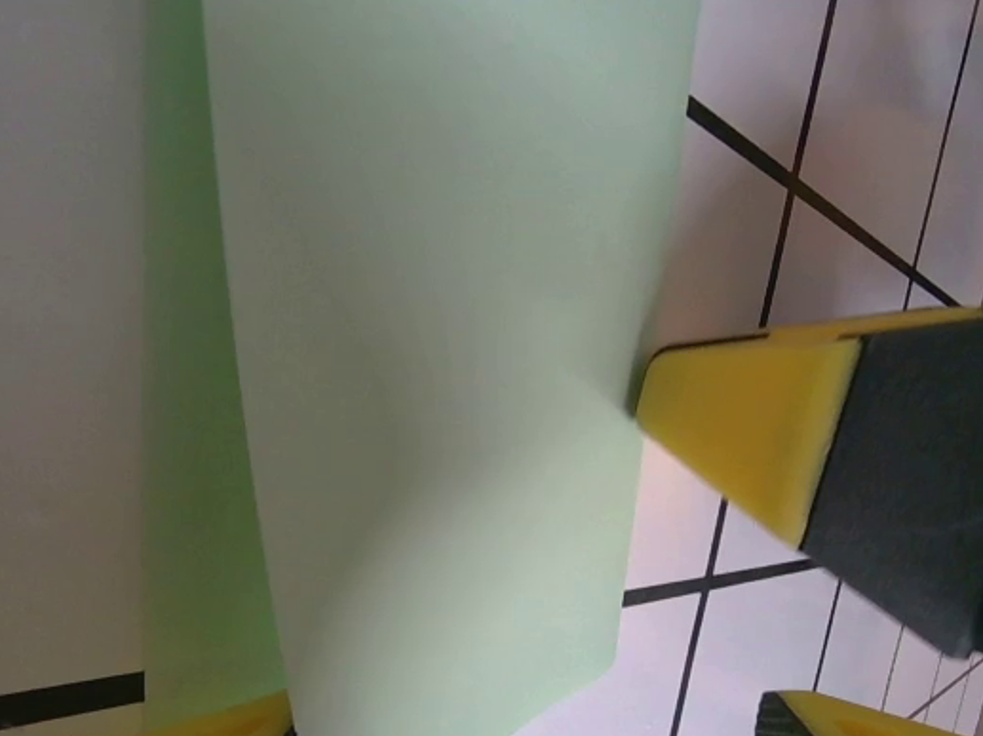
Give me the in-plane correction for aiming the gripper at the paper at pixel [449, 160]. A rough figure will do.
Left by 1cm, then up by 6cm.
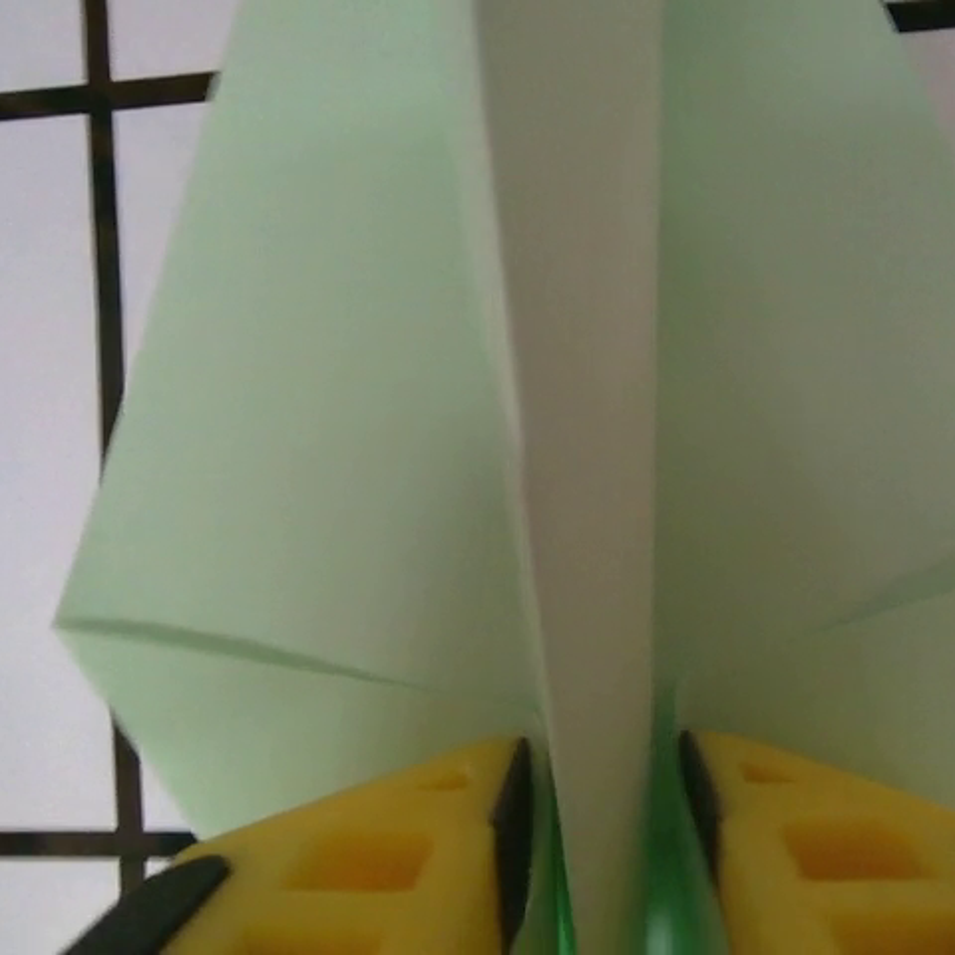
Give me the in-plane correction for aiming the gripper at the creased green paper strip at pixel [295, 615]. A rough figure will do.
Left by 4cm, then up by 1cm.
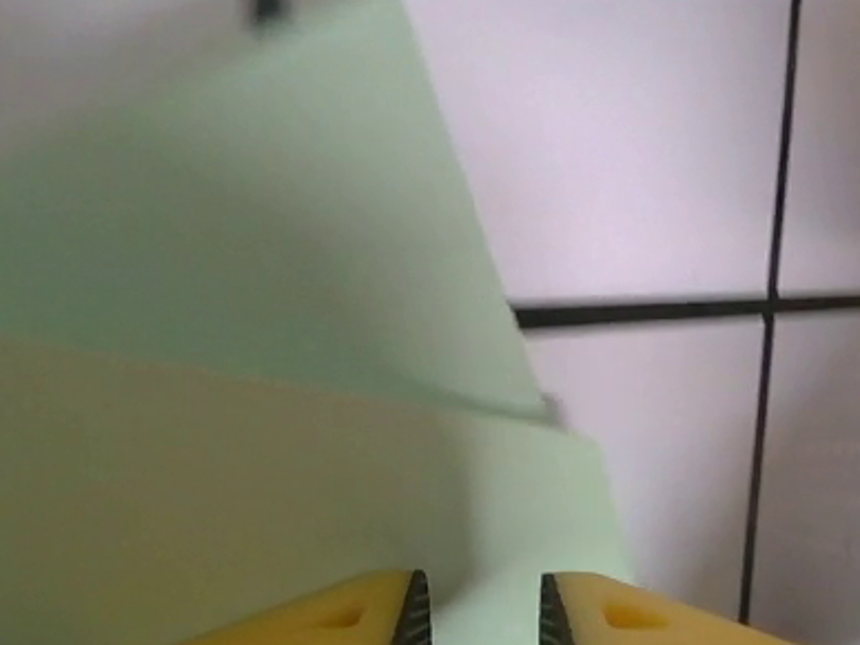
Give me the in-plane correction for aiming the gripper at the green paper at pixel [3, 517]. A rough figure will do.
Left by 4cm, then up by 3cm.
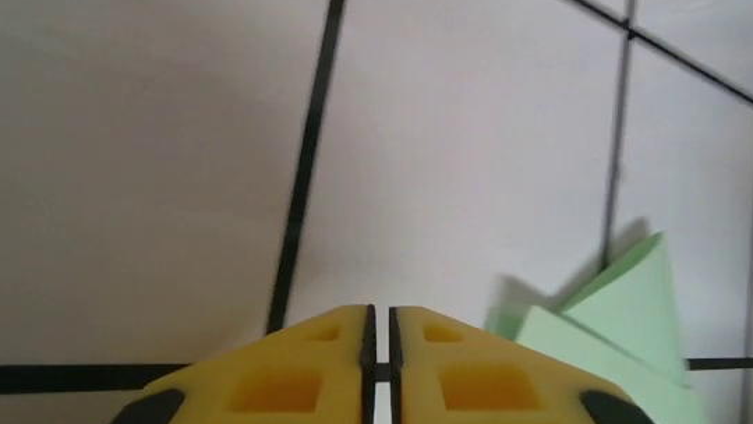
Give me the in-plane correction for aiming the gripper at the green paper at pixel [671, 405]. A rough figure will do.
Right by 9cm, then down by 9cm.
